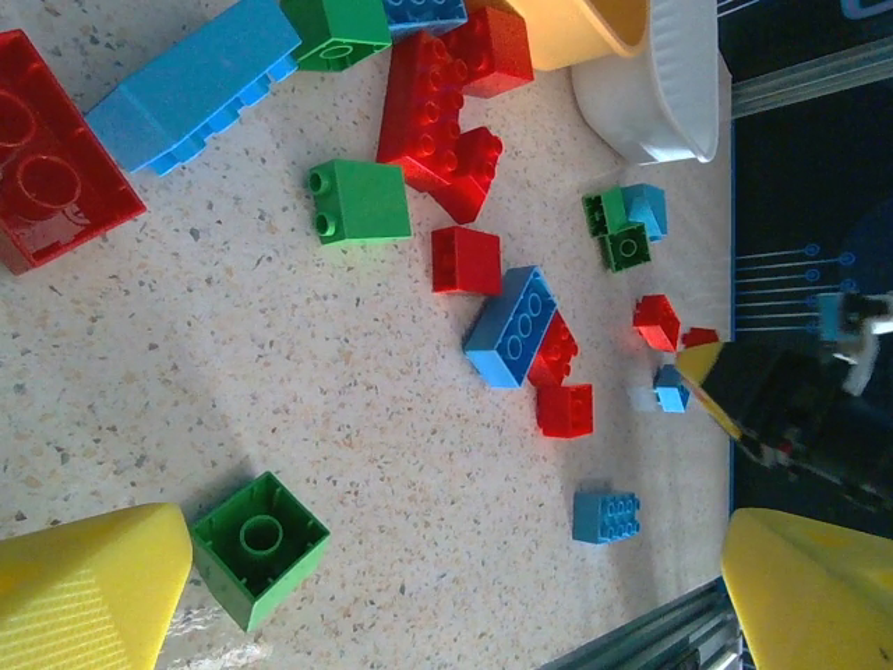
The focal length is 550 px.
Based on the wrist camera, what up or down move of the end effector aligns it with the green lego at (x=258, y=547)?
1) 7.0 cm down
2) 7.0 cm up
1
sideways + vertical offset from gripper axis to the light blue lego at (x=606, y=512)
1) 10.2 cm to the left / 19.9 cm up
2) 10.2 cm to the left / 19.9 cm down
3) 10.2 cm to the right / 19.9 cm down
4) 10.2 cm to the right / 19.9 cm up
3
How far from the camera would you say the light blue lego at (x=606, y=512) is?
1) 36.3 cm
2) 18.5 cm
1
